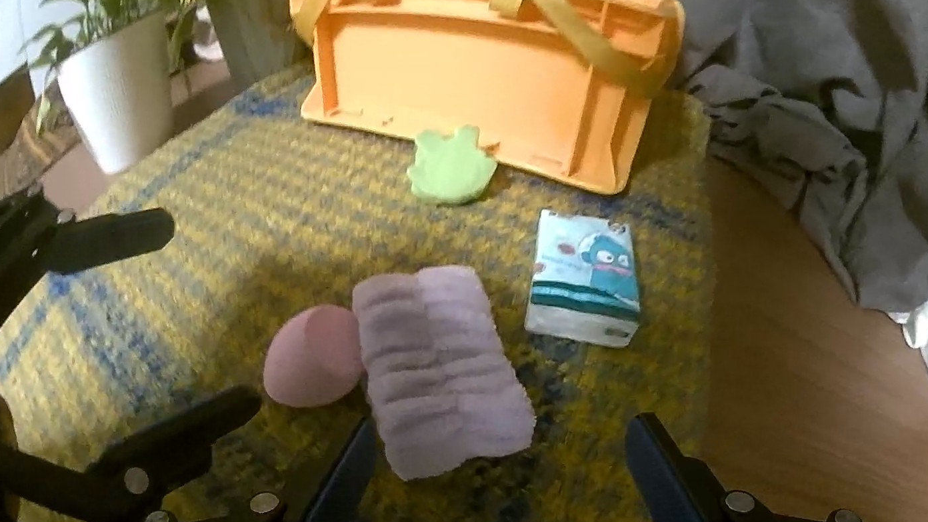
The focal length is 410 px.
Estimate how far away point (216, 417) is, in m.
0.091
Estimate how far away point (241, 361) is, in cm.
16.8
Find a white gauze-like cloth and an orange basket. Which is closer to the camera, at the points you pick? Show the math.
White gauze-like cloth: at (447, 397), depth ≈ 13.6 cm
Orange basket: at (425, 45), depth ≈ 23.9 cm
Depths: 13.6 < 23.9
Answer: white gauze-like cloth
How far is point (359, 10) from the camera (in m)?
0.219
